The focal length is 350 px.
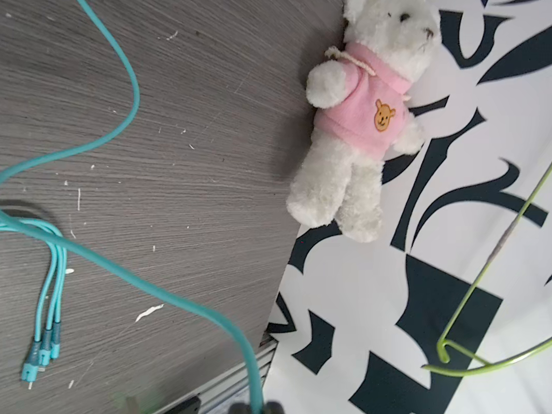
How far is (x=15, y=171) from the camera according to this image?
209 millimetres

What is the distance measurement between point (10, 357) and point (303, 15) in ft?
1.36

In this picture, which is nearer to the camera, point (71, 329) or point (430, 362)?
point (71, 329)

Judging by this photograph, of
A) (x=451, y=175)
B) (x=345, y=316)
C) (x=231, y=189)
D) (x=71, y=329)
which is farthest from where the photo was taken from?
(x=345, y=316)

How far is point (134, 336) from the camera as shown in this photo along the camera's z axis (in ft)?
1.15

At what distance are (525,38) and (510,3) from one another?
5.1 centimetres

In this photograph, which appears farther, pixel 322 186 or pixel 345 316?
pixel 345 316

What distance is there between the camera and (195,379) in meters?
0.48

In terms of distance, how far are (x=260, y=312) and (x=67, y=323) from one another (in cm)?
35.7

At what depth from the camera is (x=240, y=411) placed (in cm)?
8.9

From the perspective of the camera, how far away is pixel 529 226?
1.605 ft

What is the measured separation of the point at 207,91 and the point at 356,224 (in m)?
0.28

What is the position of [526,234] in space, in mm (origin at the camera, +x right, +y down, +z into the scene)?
(331, 37, 490)

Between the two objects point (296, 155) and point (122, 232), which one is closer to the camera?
point (122, 232)

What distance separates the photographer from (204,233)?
387 millimetres

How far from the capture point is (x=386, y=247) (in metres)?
0.58

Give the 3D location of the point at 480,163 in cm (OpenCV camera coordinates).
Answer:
(28.6, -5.5, 52.2)

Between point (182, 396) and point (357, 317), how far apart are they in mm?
309

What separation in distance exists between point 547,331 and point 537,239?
11.3 cm

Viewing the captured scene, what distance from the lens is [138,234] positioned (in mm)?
308

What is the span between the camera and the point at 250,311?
55.0 cm

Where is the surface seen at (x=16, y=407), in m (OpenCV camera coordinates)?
(-0.215, 0.155, 0.262)

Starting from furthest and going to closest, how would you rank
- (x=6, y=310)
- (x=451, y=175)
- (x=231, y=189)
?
(x=451, y=175)
(x=231, y=189)
(x=6, y=310)
